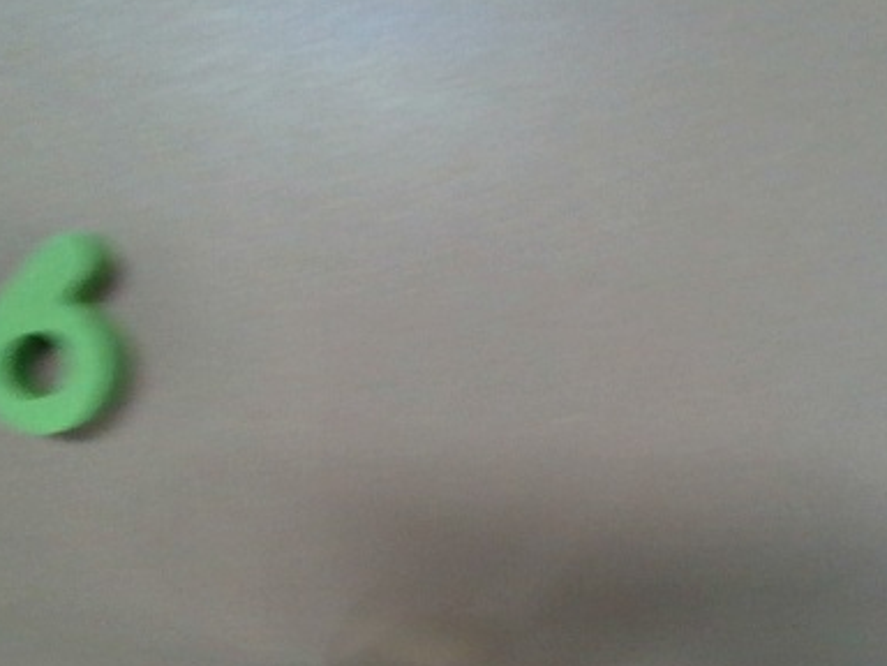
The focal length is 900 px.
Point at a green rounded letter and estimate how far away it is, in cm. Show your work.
Location: (40, 348)
Endpoints: (3, 288), (121, 391)
Size in pixels = √((121 - 3)² + (391 - 288)²) = 157 px
Real size ≈ 2.5 cm
Depth = focal length × real size / size in pixels = 900 × 2.5 / 157 = 14.3 cm
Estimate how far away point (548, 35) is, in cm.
14.5
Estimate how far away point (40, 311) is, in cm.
14.8
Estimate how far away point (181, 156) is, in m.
0.151
